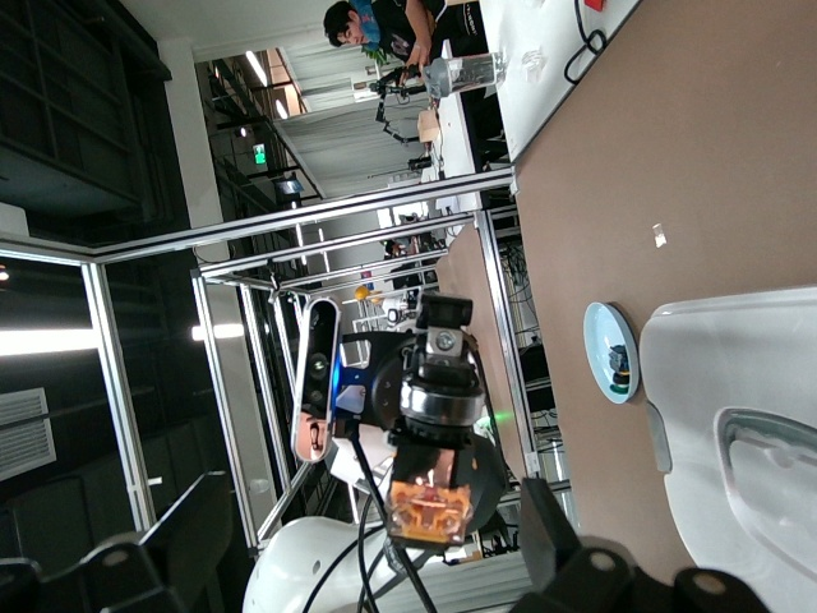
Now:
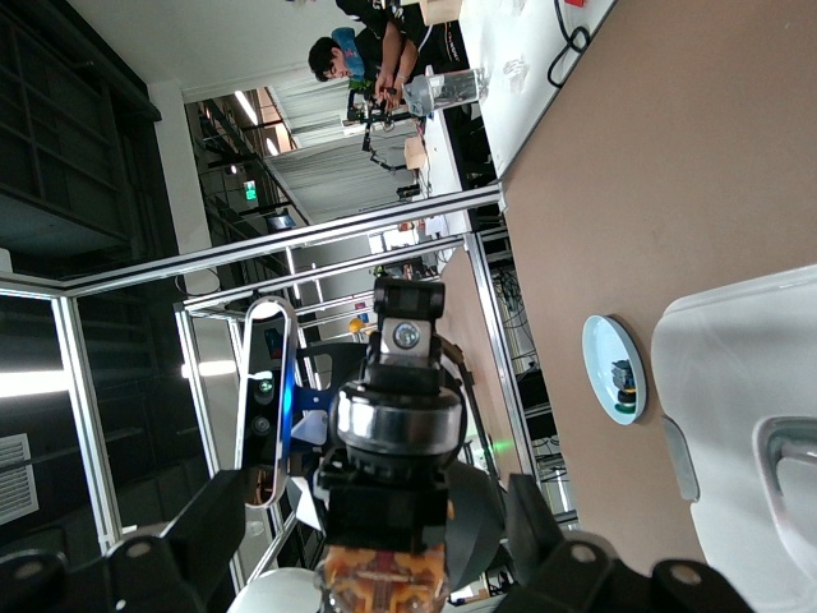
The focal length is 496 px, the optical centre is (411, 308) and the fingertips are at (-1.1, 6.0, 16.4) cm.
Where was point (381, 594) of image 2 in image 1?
[427, 514]
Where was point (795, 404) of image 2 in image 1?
[747, 399]
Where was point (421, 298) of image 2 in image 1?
[455, 311]
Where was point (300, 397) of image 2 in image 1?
[345, 375]
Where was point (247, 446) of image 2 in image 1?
[303, 412]
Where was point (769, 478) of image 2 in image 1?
[724, 455]
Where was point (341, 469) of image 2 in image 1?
[401, 433]
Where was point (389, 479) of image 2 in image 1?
[436, 441]
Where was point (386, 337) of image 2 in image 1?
[430, 342]
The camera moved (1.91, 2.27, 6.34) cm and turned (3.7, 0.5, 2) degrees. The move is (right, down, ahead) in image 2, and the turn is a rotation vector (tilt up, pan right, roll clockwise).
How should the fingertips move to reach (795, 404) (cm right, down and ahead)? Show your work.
In image 1: (747, 399)
Lens distortion: small
Corrected for the turn = (747, 399) rotated by (-3.7, -0.5, -2) degrees = (749, 420)
Parallax in x = 749 − 795 = -46 px
Pixels from centre = 749 − 411 = 338 px
Depth = (focal length × move right − pixels from centre × move ahead) ÷ parallax = (496 × 1.91 − 338 × 6.34) ÷ (-46) = (947.36 − 2142.92) ÷ (-46) = -1195.56 ÷ (-46) = 26.0 cm
Right of the camera ≈ 20.4 cm
Down from the camera ≈ 5.1 cm
From the fingertips = (right, down, depth) − fingertips = (20.4, 5.1, 26.0) − (-1.1, 6.0, 16.4) = (21.5, -0.9, 9.6) cm
Would closing now pinch that exact spot? no
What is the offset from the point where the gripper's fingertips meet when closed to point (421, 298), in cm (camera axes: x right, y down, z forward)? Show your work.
In image 1: (455, 311)
Lens distortion: small
Corrected for the turn = (455, 311) rotated by (-3.7, -0.5, -2) degrees = (451, 342)
Parallax in y = 342 − 298 = 44 px
Pixels from centre = 342 − 308 = 34 px
Depth = (focal length × move down − pixels from centre × move ahead) ÷ parallax = (496 × 2.27 − 34 × 6.34) ÷ 44 = (1125.92 − 215.56) ÷ 44 = 910.36 ÷ 44 = 20.7 cm
Right of the camera = (x − centre x) × depth ÷ focal length = (421 − 411) × 20.7 ÷ 496 = 0.4 cm
Down from the camera = (y − centre y) × depth ÷ focal length = (298 − 308) × 20.7 ÷ 496 = -0.4 cm
From the fingertips = (right, down, depth) − fingertips = (0.4, -0.4, 20.7) − (-1.1, 6.0, 16.4) = (1.5, -6.4, 4.3) cm
Would closing now pinch that exact spot? no
